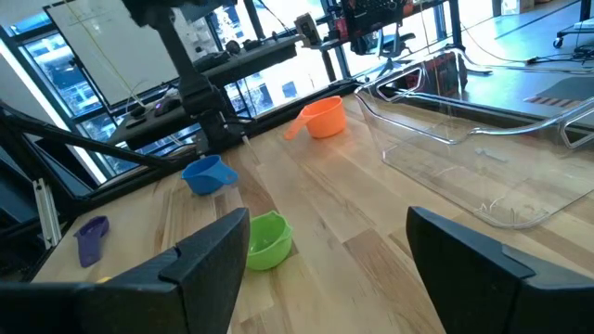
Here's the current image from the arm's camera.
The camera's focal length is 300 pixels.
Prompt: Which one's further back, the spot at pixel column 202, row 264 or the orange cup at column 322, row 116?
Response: orange cup at column 322, row 116

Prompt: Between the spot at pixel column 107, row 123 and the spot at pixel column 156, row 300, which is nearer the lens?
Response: spot at pixel column 156, row 300

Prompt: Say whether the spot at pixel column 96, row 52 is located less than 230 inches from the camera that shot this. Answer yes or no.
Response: yes

